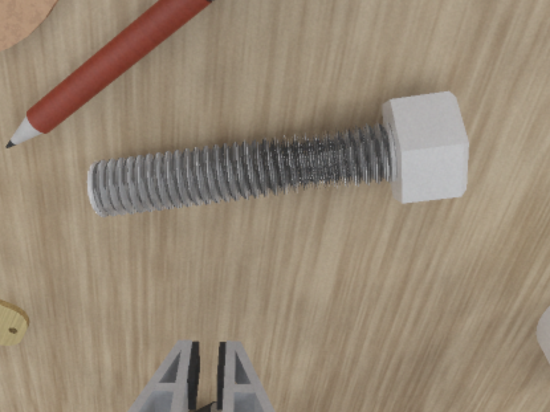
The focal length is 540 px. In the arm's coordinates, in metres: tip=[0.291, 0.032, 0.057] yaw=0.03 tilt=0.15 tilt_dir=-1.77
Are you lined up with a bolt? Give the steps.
Bolt: pixel (390, 151)
Spot straight below the gripper: (223, 238)
Error right in the image ≈ 0.053 m
Error up in the image ≈ 0.054 m
Image right, in the arm's axes = (cos(yaw), sin(yaw)) = (cos(0.03), sin(0.03)) = (1.000, 0.030)
Image up, in the arm's axes = (-sin(yaw), cos(yaw)) = (-0.030, 1.000)
Move = error right × image right + error up × image up = 0.053 × (1.000, 0.030) + 0.054 × (-0.030, 1.000) = (0.051, 0.056) m
New position = tip + move = (0.291, 0.032) + (0.051, 0.056) = (0.342, 0.088) m
Length of the move = √(0.051² + 0.056²) = 0.076 m
Lined up (within 0.02 m)? 0.076 ≥ 0.02, so no
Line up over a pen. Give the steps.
Pen: pixel (129, 47)
Spot straight below the gripper: (223, 238)
Error right in the image ≈ -0.027 m
Error up in the image ≈ 0.080 m
Image right, in the arm's axes = (cos(yaw), sin(yaw)) = (cos(0.03), sin(0.03)) = (1.000, 0.030)
Image up, in the arm's axes = (-sin(yaw), cos(yaw)) = (-0.030, 1.000)
Move = error right × image right + error up × image up = -0.027 × (1.000, 0.030) + 0.080 × (-0.030, 1.000) = (-0.029, 0.079) m
New position = tip + move = (0.291, 0.032) + (-0.029, 0.079) = (0.262, 0.111) m
Length of the move = √((-0.029)² + 0.079²) = 0.084 m
Lined up before the move (within 0.02 m)? 0.084 ≥ 0.02, so no
